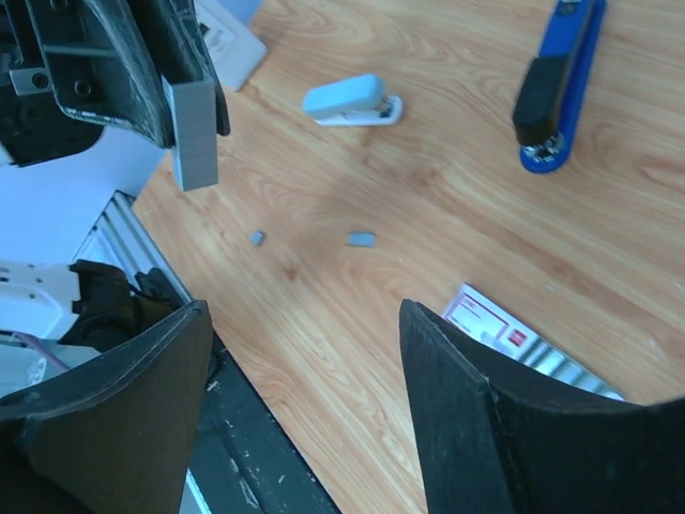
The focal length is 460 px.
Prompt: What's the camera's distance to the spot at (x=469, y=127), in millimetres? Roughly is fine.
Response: 424 millimeters.

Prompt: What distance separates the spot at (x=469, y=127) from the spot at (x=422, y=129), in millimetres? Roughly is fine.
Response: 47 millimeters.

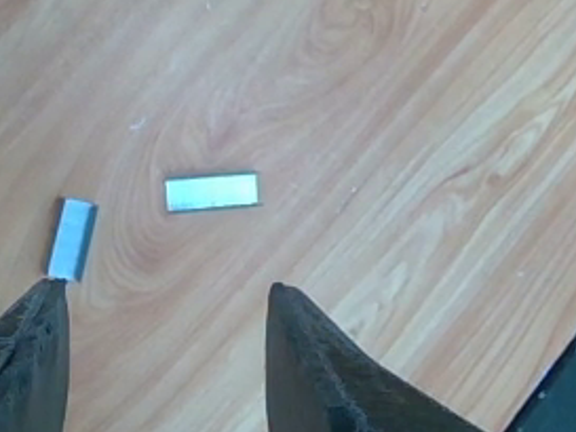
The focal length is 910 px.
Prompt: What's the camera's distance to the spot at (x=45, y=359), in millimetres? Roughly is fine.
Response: 113 millimeters.

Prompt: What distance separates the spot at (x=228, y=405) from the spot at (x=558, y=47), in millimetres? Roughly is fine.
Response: 204 millimeters.

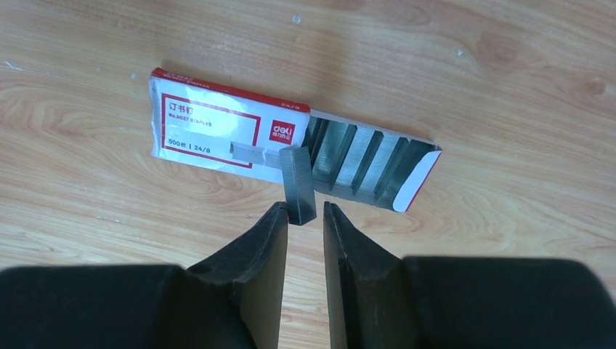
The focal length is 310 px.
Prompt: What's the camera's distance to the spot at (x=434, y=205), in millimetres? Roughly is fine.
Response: 171 millimeters.

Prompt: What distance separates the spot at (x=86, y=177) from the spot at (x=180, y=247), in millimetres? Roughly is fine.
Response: 65 millimeters.

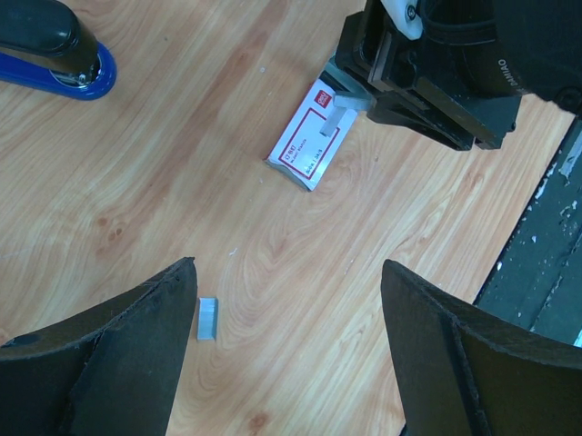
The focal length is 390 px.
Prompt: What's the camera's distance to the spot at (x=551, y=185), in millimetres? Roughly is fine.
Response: 351 millimeters.

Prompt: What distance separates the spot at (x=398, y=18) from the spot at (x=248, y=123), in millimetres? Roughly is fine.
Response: 144 millimeters.

